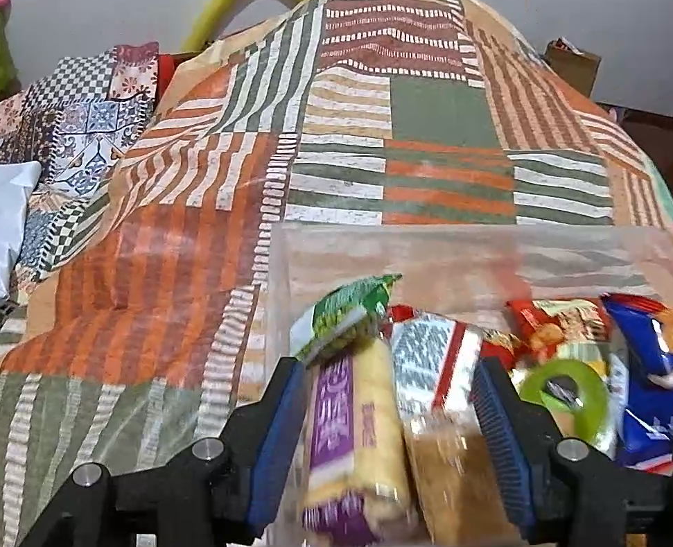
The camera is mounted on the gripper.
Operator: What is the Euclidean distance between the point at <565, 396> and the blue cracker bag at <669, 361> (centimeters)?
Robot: 6.8
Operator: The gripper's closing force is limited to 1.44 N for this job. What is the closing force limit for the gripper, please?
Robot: 1.44 N
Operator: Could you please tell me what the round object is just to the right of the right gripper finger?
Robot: It is a bright green ring-shaped object with a dark centre, possibly a roll of tape.
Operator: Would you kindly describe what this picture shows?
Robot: Two dark gripper fingers reach over a clear container of packaged items, which sits on a striped patchwork cloth.
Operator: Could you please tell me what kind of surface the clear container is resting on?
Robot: It is resting on a patchwork-patterned cloth with stripes.
